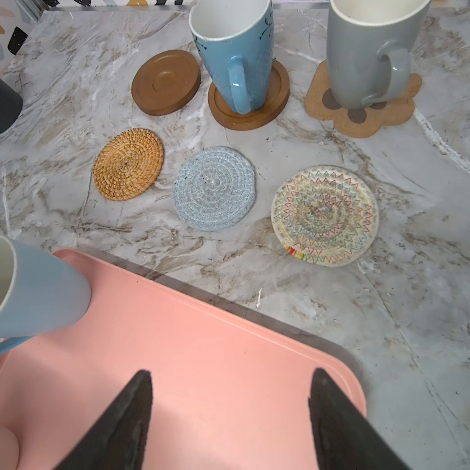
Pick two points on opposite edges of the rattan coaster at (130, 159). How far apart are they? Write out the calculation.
Physical size ~ 10.5 cm
Opposite edges: (98, 190), (158, 139)
Size in pixels = sqrt((158 - 98)**2 + (190 - 139)**2) = 79 px
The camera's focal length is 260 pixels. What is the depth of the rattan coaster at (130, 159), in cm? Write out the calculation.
Depth = focal length * physical size / size in pixels = 260 * 10.5 / 79 = 34.6 cm
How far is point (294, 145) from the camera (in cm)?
31.8
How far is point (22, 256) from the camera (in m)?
0.234
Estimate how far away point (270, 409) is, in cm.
23.3
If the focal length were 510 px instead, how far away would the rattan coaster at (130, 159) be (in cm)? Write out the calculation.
Depth = focal length * physical size / size in pixels = 510 * 10.5 / 79 = 67.8 cm
